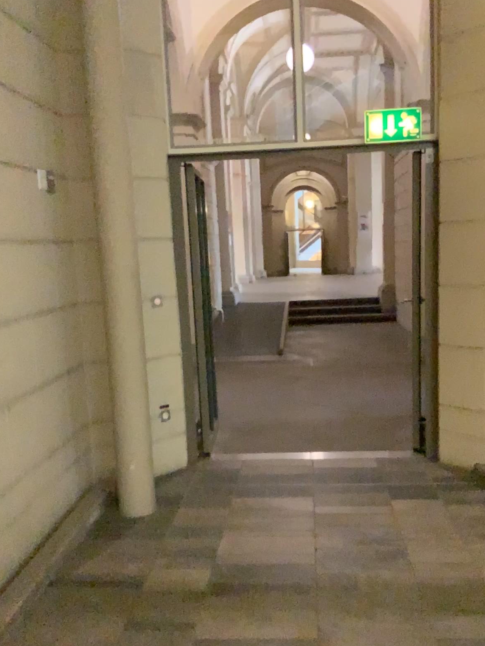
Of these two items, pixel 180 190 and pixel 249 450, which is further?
pixel 249 450

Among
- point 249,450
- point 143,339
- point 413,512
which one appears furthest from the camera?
point 249,450

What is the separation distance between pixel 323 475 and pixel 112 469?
1.41 metres

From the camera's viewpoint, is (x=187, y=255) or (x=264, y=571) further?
(x=187, y=255)

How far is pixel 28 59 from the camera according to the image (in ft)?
12.0

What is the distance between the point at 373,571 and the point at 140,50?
298 centimetres

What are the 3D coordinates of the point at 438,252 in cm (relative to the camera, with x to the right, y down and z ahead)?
(128, -46, 433)

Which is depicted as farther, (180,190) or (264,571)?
(180,190)

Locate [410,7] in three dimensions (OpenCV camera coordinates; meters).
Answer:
(1.15, -2.16, 4.58)

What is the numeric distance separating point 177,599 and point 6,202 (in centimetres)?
205

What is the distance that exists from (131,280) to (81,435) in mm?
1086

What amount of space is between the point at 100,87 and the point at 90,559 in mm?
2506

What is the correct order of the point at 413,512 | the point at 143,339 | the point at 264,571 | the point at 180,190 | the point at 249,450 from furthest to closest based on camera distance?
the point at 249,450, the point at 180,190, the point at 143,339, the point at 413,512, the point at 264,571

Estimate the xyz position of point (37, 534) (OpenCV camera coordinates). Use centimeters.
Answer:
(-107, 111, 348)

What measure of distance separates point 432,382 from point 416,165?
4.88 feet

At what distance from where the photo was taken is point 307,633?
8.54ft

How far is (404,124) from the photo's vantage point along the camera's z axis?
445 cm

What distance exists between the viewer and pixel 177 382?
459cm

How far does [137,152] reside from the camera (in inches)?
148

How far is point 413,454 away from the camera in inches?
181

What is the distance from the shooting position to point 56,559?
3.29 m

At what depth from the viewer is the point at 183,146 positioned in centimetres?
465

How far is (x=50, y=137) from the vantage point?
12.8 ft
